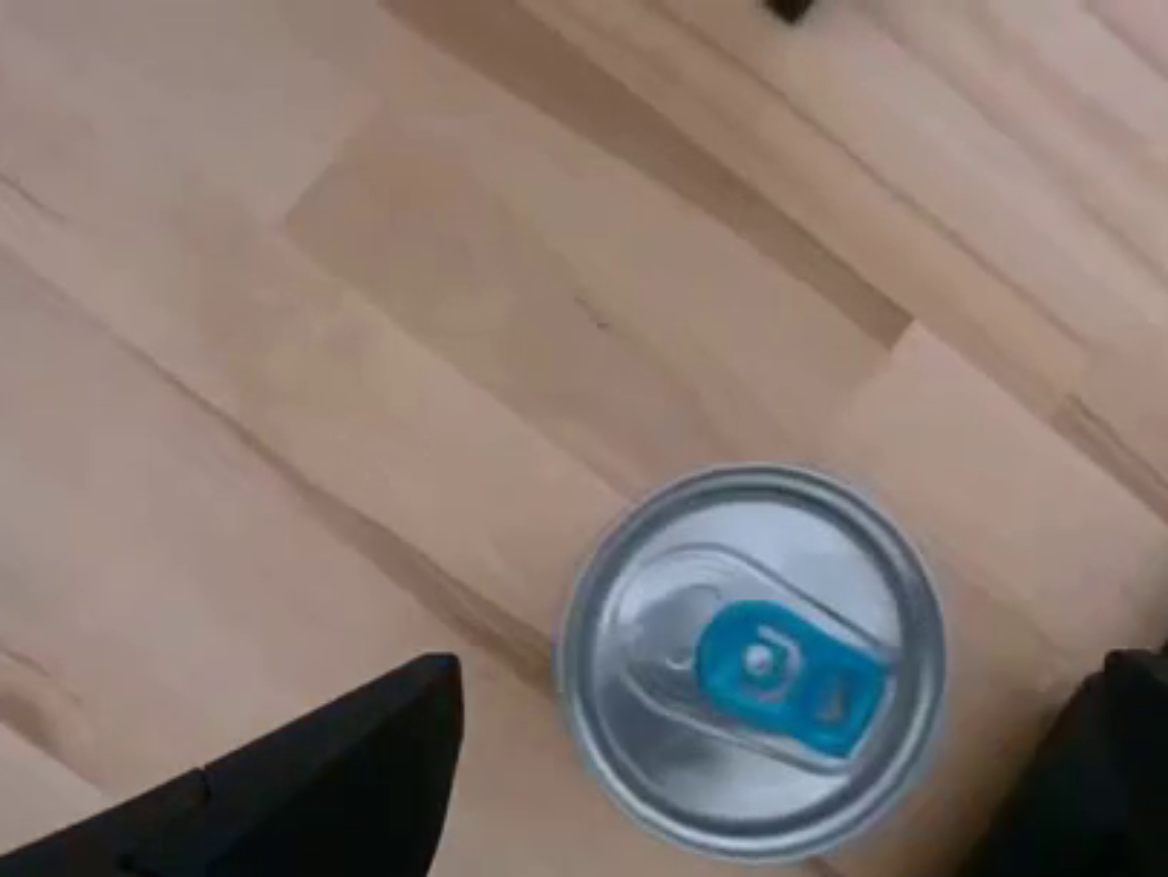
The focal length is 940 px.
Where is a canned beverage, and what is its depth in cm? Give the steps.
Location: (754, 650)
Endpoints: (691, 848), (815, 475)
Apparent span = sqrt((815 - 691)**2 + (848 - 475)**2) = 393 px
Real span ~ 10.7 cm
Depth = focal length * real span / apparent span = 940 * 10.7 / 393 = 25.6 cm
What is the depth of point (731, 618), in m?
0.256
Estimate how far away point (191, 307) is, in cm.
24.5
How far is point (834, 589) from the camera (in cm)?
26.0
